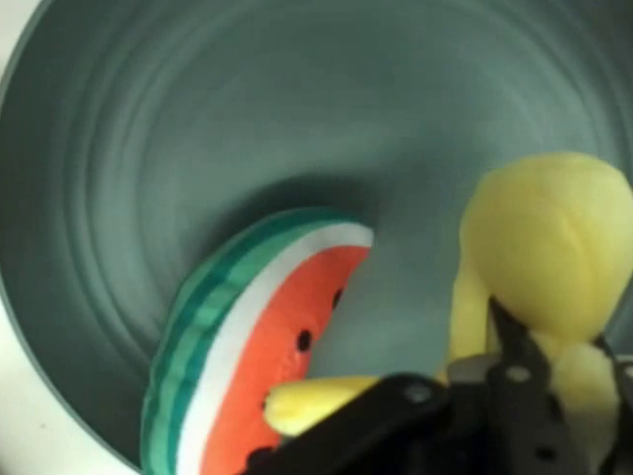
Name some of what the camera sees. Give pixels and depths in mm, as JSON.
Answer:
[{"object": "watermelon slice", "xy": [249, 352], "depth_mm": 202}, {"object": "dark plate", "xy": [356, 68], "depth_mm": 253}]

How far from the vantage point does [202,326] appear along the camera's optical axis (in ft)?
0.657

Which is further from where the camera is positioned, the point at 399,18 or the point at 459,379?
the point at 399,18

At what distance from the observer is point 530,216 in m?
0.144

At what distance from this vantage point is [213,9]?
0.241 metres

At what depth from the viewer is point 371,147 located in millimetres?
264

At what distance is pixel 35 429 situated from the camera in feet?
1.037

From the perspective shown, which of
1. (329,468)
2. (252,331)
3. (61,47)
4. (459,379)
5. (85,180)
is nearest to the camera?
(329,468)

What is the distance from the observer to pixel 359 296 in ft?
0.933

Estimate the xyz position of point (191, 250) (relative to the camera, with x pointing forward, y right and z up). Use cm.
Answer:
(27.8, -4.6, -0.5)

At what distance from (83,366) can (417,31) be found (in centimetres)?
17.1

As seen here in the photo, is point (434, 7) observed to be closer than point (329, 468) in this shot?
No

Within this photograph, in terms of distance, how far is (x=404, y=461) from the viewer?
112 millimetres

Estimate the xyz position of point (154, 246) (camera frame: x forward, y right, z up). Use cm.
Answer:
(27.7, -6.0, -0.4)

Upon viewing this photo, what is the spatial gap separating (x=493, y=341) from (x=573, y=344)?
1.7 centimetres

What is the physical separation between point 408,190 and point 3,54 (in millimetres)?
148

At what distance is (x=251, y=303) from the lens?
0.205 m

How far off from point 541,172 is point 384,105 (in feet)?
0.385
